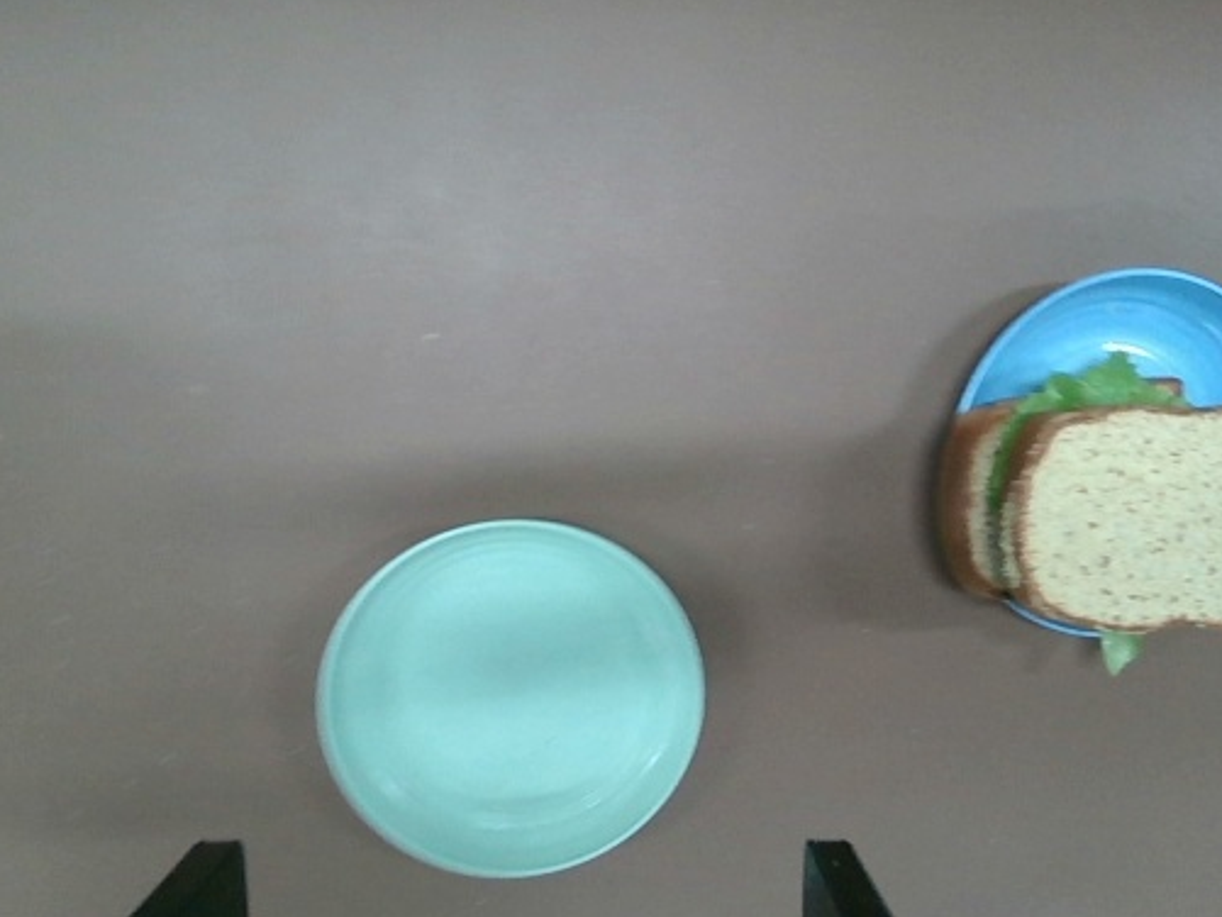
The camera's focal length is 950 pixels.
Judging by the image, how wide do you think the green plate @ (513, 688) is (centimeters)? 20.3 cm, roughly.
